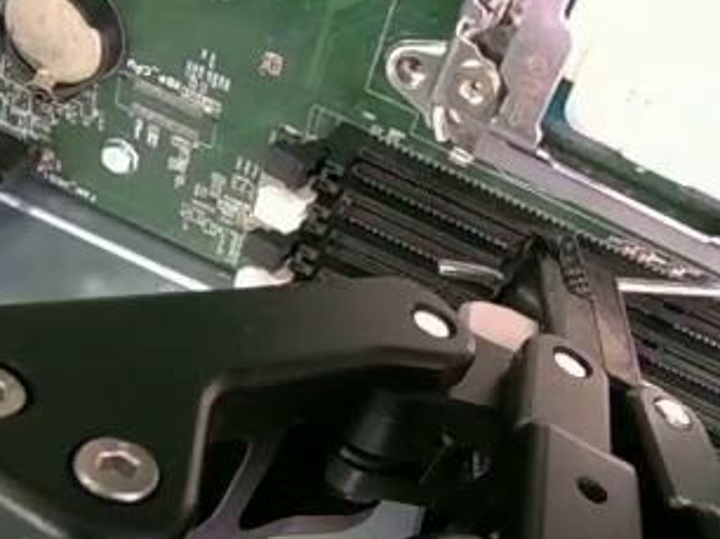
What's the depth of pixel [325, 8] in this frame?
177 mm.
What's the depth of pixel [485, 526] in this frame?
94 mm.
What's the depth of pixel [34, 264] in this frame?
206 mm.
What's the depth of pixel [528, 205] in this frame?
181 mm.
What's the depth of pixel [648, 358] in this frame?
190 mm.
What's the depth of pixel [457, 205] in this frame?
184 mm.
